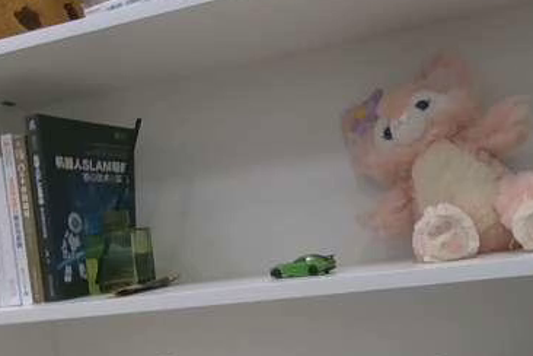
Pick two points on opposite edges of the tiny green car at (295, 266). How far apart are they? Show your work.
Physical size: about 7.9 cm
Opposite edges: (271, 269), (336, 263)
Size in pixels = sqrt((336 - 271)^2 + (269 - 263)^2) = 65 px
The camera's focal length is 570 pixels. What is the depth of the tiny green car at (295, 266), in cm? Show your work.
Depth = focal length * physical size / size in pixels = 570 * 7.9 / 65 = 69.3 cm
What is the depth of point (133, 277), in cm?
81.3
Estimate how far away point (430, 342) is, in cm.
82.6
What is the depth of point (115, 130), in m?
0.903
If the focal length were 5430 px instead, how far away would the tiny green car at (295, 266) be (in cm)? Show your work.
Depth = focal length * physical size / size in pixels = 5430 * 7.9 / 65 = 660.0 cm
